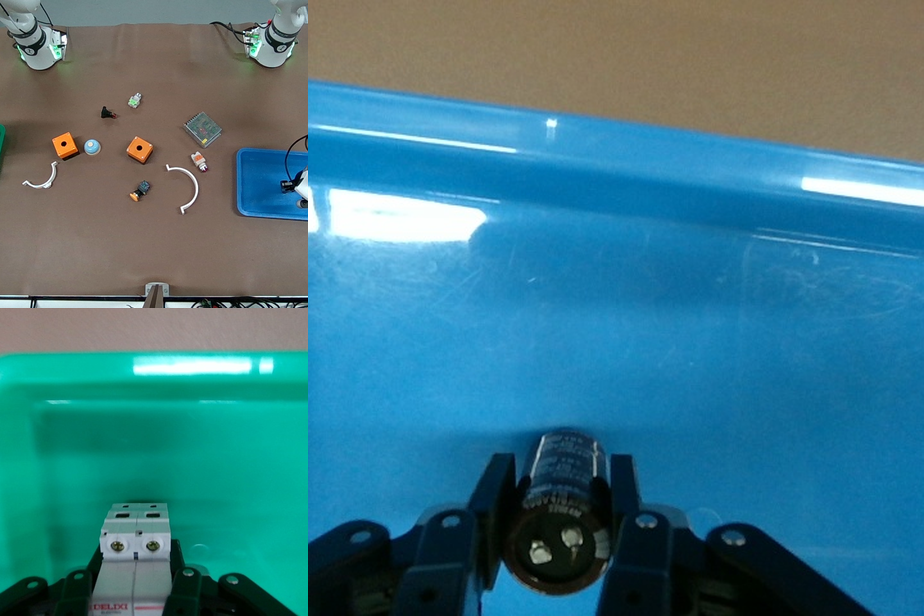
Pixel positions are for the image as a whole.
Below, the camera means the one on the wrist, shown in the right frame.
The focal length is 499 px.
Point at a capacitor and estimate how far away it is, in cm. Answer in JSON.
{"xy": [563, 514], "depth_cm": 12.9}
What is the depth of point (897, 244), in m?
0.17
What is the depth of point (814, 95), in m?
0.16
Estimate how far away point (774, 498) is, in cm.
18.5
